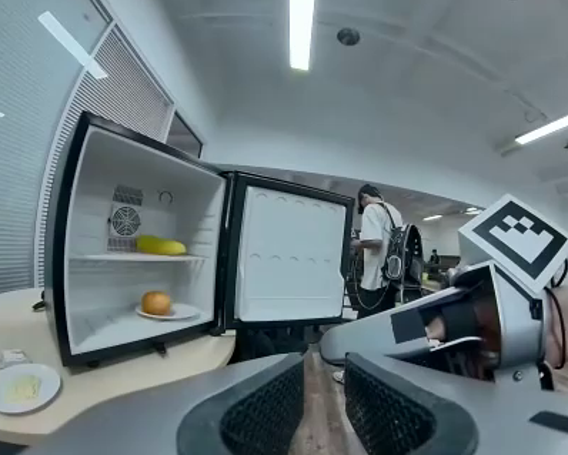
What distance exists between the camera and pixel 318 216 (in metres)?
0.691

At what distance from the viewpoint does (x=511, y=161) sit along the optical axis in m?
2.940

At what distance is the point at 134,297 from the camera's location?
1.915 ft

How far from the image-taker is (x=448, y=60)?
1.972 metres

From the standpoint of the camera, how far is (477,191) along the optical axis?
3.007m

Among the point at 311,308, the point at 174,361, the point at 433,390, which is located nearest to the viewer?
the point at 433,390

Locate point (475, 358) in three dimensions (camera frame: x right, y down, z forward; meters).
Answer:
(0.114, 0.079, 0.085)

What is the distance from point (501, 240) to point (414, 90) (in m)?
3.806

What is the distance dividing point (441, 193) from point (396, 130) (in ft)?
4.261

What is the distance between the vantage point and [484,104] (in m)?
2.370

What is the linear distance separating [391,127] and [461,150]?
4.764 ft

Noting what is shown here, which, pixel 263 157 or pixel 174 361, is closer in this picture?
pixel 174 361

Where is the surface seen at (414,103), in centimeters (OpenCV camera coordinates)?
(205.0, -210.2, 290.0)

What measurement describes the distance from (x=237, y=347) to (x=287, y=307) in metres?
0.390

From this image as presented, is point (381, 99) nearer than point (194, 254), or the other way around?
point (194, 254)

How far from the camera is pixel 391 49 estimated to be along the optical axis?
2.140m

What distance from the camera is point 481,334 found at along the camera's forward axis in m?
0.083

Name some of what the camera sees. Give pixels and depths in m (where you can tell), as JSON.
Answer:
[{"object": "fridge", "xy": [67, 264]}, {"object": "sticker", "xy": [520, 238], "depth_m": 0.085}]
